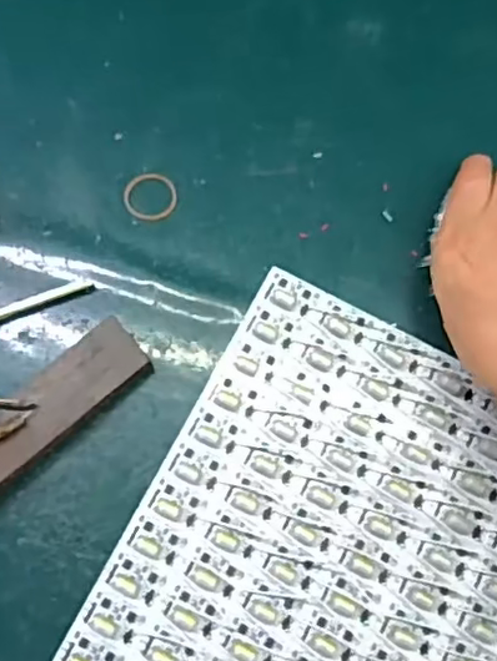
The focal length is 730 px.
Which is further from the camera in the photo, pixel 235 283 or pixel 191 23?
pixel 191 23

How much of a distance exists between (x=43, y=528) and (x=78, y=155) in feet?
0.728

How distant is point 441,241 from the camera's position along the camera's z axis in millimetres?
397

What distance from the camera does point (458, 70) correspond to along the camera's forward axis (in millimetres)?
466

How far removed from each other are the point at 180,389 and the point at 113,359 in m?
0.042

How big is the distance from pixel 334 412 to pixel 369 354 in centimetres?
3.9

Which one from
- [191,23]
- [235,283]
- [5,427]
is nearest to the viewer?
[5,427]

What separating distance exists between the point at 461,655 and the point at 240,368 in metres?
0.193

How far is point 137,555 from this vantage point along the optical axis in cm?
38.7

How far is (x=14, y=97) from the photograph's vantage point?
0.460m

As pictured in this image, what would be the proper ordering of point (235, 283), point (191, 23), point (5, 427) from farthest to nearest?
1. point (191, 23)
2. point (235, 283)
3. point (5, 427)

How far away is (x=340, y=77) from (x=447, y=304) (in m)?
0.169

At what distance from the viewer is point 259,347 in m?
0.418

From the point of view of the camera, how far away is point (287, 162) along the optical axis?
0.449m

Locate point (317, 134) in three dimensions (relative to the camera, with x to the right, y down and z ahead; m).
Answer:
(0.042, -0.119, 0.453)

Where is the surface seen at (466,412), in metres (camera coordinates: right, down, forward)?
(0.123, 0.047, 0.410)

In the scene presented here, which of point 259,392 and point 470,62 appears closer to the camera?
point 259,392

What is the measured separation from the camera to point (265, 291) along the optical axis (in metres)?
0.427

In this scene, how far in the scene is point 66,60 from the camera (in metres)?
0.464

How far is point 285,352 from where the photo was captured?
0.418 metres

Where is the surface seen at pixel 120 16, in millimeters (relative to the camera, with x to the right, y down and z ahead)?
(-81, -197, 472)

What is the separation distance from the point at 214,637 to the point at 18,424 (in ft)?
0.505
